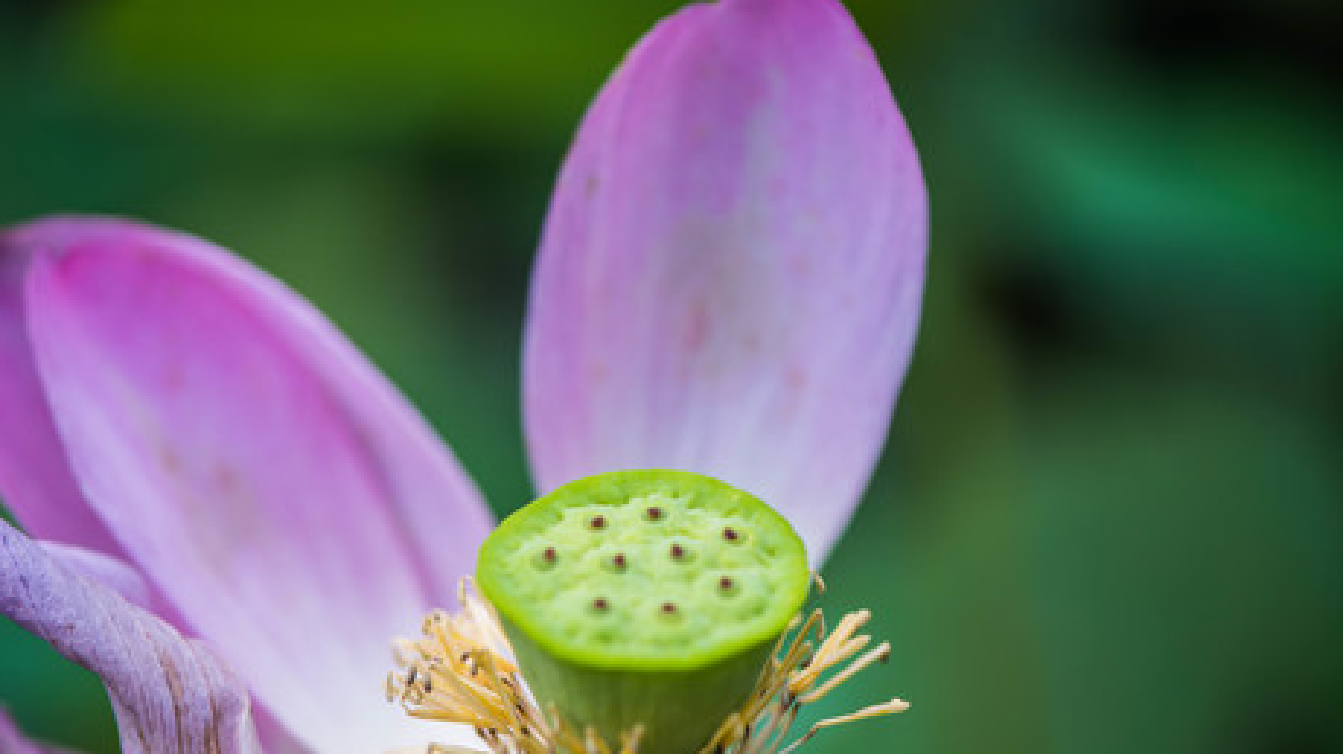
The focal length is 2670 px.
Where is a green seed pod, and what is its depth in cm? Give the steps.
Position in the image: (645, 606)
Edges: (476, 572), (785, 627)
Apparent span = √((785 - 476)² + (627 - 572)²) = 314 px
True span ≈ 3.0 cm
Distance from the camera = focal length · true span / apparent span = 2670 · 3.0 / 314 = 25.5 cm
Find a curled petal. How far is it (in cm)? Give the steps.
Position in the image: (254, 470)
Edges: (85, 243), (406, 737)
Apparent span = √((406 - 85)² + (737 - 243)²) = 589 px
True span ≈ 6.6 cm
Distance from the camera = focal length · true span / apparent span = 2670 · 6.6 / 589 = 29.9 cm
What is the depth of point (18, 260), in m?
0.296
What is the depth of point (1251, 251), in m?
0.394
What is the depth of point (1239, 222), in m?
0.396
